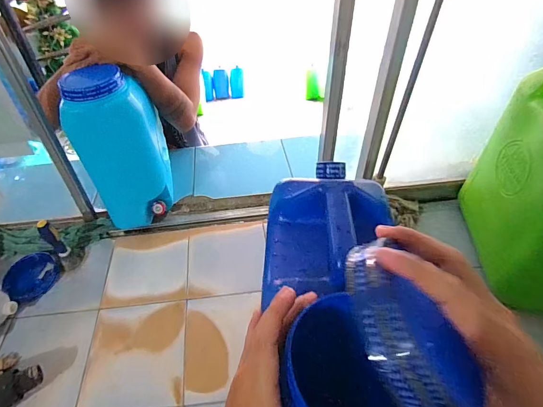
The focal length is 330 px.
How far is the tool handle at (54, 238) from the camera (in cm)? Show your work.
Endpoints: (38, 221), (67, 256)
Actual size ≈ 11.2 cm
Apparent size = √((67 - 38)² + (256 - 221)²) = 45 px
Distance from the camera = focal length · actual size / apparent size = 330 · 11.2 / 45 = 82.1 cm
